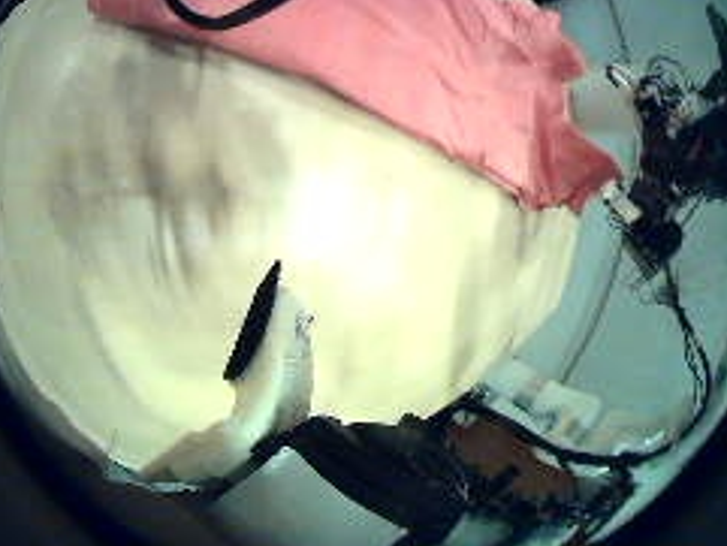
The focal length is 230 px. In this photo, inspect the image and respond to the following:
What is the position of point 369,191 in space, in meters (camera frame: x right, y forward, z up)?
(0.004, 0.161, 0.059)

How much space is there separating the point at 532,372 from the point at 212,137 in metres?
0.688

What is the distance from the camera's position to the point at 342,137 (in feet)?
0.436

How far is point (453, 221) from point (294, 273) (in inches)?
6.25

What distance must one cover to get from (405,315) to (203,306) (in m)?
0.180

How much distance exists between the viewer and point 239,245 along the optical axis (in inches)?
5.39

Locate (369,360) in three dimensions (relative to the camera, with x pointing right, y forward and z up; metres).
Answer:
(0.006, 0.245, -0.093)

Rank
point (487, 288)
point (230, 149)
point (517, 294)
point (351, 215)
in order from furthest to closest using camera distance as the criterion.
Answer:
point (517, 294) > point (487, 288) > point (351, 215) > point (230, 149)

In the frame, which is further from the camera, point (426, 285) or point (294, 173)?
point (426, 285)

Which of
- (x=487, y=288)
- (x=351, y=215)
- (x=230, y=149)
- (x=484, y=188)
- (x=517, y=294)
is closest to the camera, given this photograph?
(x=230, y=149)

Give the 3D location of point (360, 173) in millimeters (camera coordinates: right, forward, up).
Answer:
(-2, 151, 69)

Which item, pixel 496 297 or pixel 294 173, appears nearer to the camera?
pixel 294 173

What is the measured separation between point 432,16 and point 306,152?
16.8 cm

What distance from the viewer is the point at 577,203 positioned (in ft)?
0.777

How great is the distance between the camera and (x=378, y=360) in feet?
0.829

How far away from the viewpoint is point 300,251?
15.8cm

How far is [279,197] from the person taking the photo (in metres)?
0.134

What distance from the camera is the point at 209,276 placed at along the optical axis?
0.137 m

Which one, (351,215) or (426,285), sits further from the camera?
(426,285)

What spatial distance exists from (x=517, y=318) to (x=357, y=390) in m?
0.362

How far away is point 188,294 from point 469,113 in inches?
10.82

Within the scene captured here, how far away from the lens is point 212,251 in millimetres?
131

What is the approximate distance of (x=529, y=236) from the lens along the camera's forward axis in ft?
1.073
